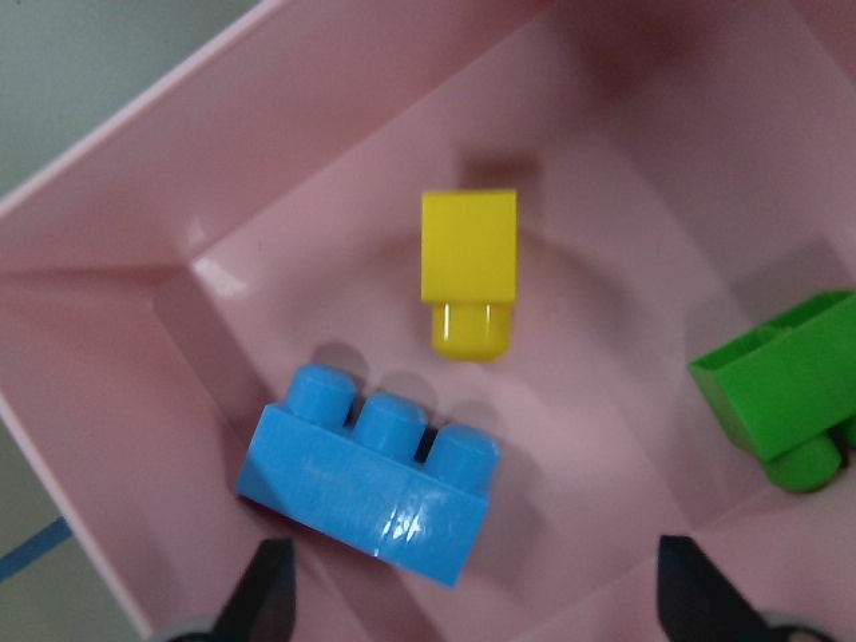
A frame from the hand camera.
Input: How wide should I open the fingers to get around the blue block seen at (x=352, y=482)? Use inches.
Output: Looks like 2.3in.
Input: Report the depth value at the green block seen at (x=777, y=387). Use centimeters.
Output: Depth: 22.6cm.
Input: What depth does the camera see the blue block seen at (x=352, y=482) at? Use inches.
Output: 9.6in.
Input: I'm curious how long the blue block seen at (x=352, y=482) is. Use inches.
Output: Approximately 3.7in.
